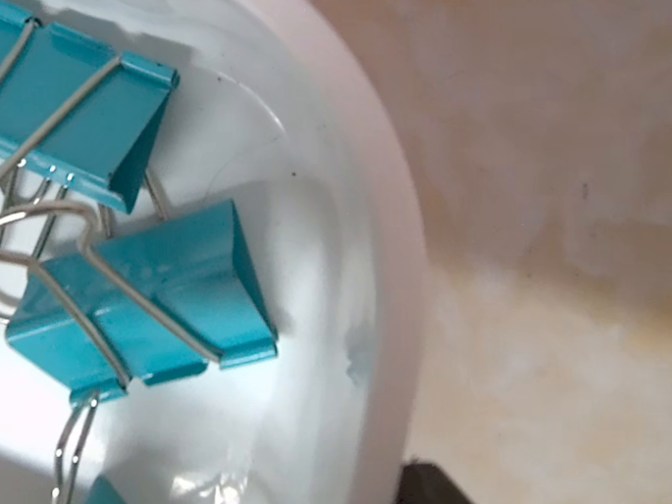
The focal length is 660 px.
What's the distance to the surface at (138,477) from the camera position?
Around 168 millimeters
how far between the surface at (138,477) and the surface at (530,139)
Around 119 millimeters
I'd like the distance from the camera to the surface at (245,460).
Around 170 millimeters
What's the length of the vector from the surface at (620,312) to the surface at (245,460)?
Around 89 millimeters
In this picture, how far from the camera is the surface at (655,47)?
Around 154 millimeters
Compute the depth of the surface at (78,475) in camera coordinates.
Around 168 millimeters
